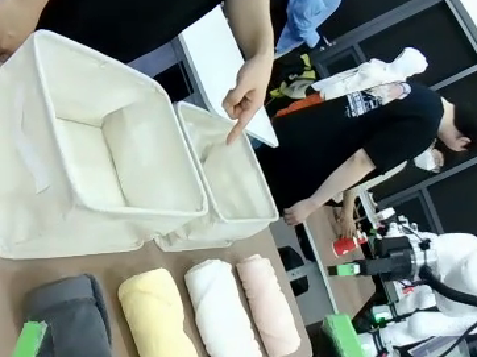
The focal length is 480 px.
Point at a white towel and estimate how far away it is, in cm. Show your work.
Location: (224, 326)
Edge pixels: (199, 332), (246, 315)
Size in pixels = √((246 - 199)² + (332 - 315)²) = 50 px
Real size ≈ 8.1 cm
Depth = focal length × real size / size in pixels = 480 × 8.1 / 50 = 77.8 cm
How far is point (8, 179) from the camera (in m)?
0.493
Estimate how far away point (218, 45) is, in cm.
164.2
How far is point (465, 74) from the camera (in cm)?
419.0
